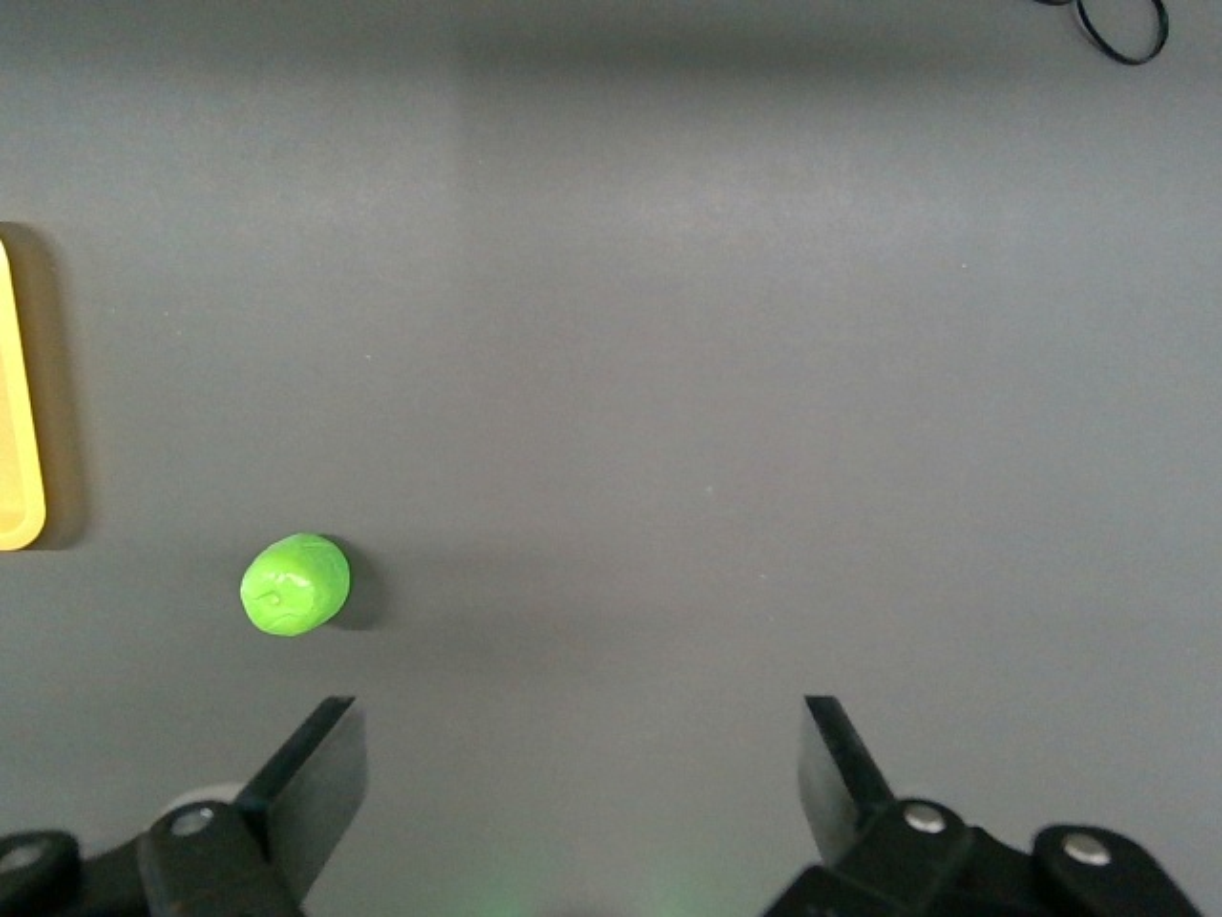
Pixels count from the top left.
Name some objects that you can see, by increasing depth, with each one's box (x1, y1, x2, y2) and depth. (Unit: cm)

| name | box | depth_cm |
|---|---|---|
| green ball | [241, 533, 351, 636] | 55.6 |
| yellow tray | [0, 241, 46, 550] | 61.0 |

